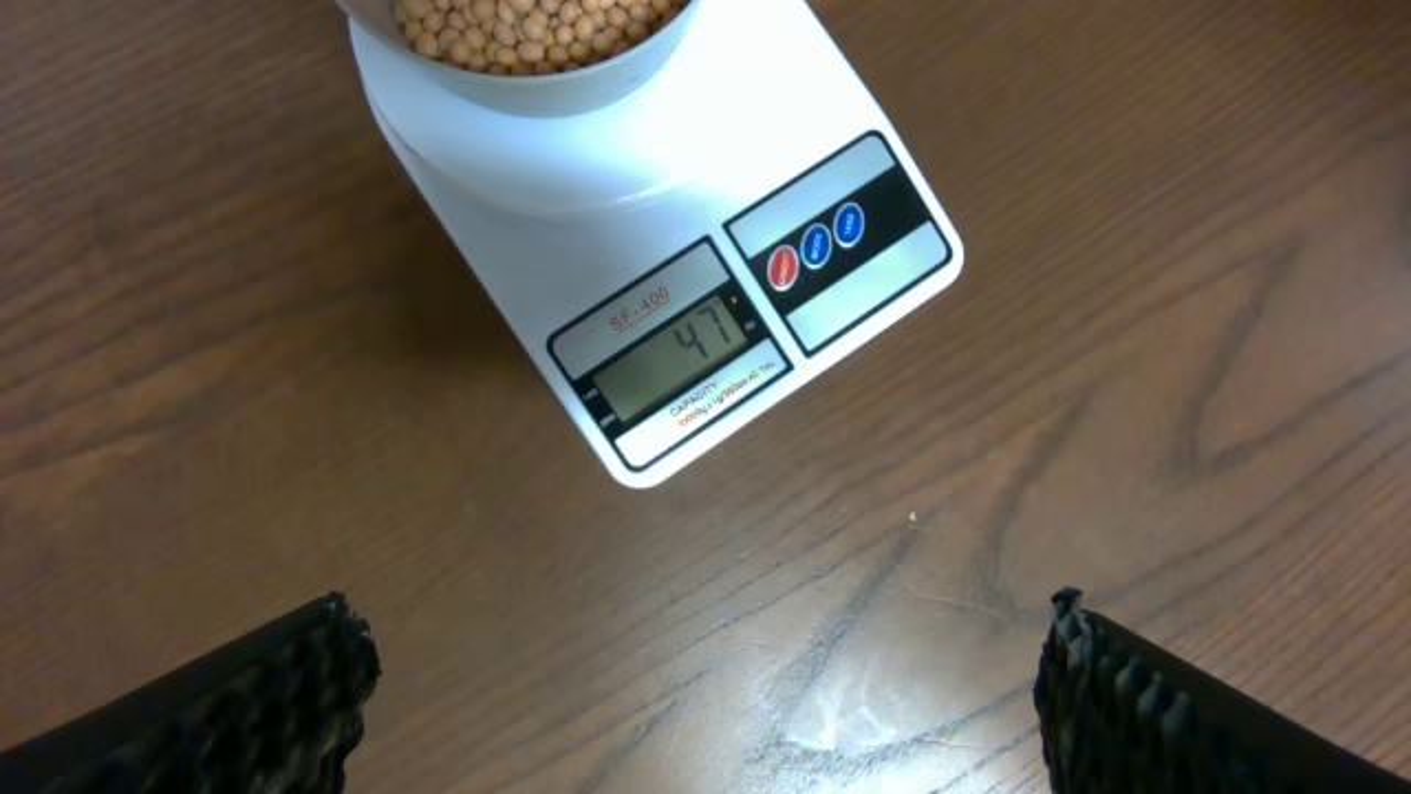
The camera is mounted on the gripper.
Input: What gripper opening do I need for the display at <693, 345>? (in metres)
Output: 0.020 metres
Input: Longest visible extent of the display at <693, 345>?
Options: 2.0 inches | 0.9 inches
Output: 2.0 inches
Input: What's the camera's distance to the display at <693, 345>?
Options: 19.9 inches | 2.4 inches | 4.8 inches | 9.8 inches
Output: 9.8 inches
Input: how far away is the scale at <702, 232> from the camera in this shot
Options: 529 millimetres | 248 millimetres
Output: 248 millimetres
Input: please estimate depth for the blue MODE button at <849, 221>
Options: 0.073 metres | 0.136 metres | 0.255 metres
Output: 0.255 metres
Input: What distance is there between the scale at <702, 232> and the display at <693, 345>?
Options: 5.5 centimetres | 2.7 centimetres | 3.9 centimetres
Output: 3.9 centimetres
